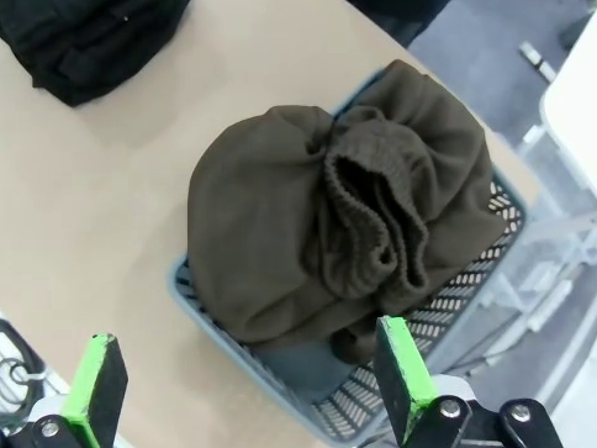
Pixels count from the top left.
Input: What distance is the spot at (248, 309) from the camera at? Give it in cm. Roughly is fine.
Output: approx. 38 centimeters
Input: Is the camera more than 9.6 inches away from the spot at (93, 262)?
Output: yes
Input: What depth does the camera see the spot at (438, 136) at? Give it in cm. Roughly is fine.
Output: approx. 39 centimeters
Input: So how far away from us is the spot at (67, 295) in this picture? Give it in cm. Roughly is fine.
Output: approx. 45 centimeters
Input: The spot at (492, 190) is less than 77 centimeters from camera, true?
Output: yes
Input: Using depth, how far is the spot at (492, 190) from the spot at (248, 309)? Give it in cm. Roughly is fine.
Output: approx. 27 centimeters
